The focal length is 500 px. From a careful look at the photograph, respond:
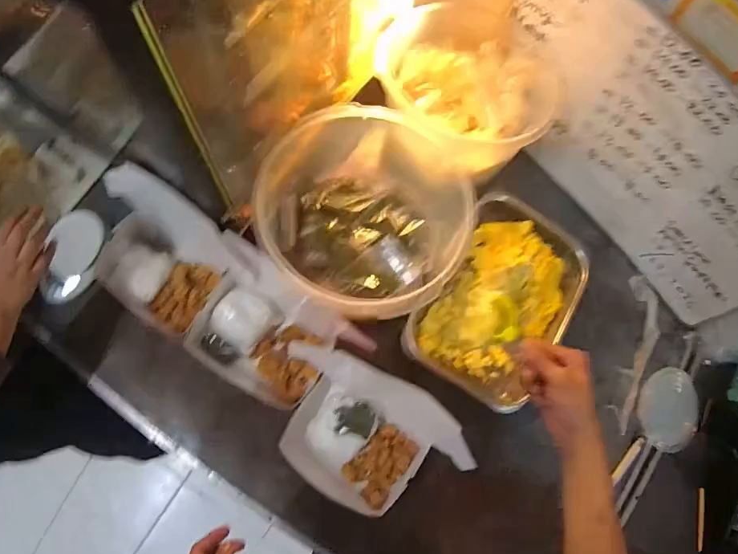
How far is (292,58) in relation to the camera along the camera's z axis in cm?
51.0

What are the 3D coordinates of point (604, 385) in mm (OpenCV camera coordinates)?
(415, 180, 781)

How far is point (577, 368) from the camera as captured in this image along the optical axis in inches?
19.95

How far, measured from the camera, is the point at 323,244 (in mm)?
688

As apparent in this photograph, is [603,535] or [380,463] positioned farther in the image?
[380,463]

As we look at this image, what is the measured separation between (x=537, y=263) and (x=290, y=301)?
385 mm

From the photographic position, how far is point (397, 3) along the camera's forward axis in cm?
64.0

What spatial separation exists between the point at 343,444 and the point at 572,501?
327 millimetres

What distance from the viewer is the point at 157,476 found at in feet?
4.282

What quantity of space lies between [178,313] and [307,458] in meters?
0.282

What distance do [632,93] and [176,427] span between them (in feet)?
2.677

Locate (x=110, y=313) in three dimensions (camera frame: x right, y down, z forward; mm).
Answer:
(-399, 52, 692)

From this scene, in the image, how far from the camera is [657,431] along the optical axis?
71.0cm

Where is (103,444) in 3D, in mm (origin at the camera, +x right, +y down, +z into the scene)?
(-768, 477, 1227)

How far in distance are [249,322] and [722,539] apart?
3.090 ft

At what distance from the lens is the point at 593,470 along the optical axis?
448mm

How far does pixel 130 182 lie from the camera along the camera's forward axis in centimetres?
64.2

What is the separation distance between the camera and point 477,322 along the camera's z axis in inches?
21.71

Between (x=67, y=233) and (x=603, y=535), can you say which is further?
(x=67, y=233)

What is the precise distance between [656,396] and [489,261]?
0.379 m
